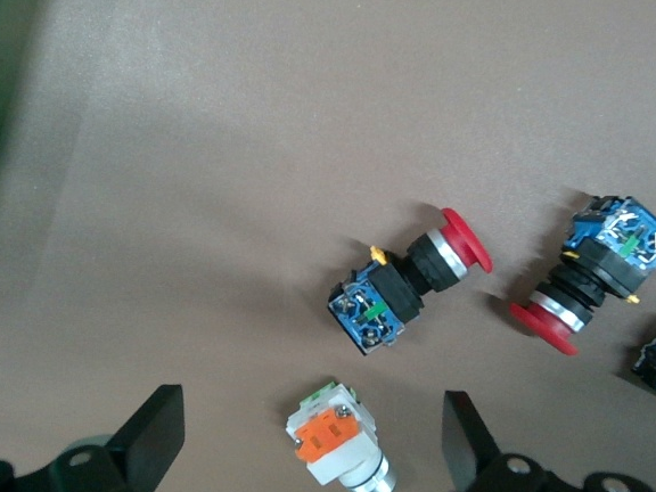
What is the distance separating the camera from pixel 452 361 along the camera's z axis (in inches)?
9.63

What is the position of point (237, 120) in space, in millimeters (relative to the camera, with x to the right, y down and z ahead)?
(-46, -64, 227)

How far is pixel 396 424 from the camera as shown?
0.25 m

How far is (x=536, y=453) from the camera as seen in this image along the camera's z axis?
0.828 ft

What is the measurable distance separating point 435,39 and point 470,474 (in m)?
0.19

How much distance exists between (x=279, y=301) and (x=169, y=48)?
0.14m

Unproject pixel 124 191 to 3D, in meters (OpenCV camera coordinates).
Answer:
(-0.107, -0.029, 0.235)

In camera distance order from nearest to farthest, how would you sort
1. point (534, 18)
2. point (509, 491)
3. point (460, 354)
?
1. point (509, 491)
2. point (534, 18)
3. point (460, 354)

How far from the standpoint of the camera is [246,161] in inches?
9.07

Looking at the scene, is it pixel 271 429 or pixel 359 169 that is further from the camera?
pixel 271 429

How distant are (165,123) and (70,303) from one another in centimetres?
11.3

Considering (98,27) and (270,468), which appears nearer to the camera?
(98,27)

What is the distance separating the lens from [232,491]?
0.865 feet

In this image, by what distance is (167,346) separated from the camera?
24.9 centimetres

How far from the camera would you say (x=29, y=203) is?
23.8 cm

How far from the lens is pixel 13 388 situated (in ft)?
0.84
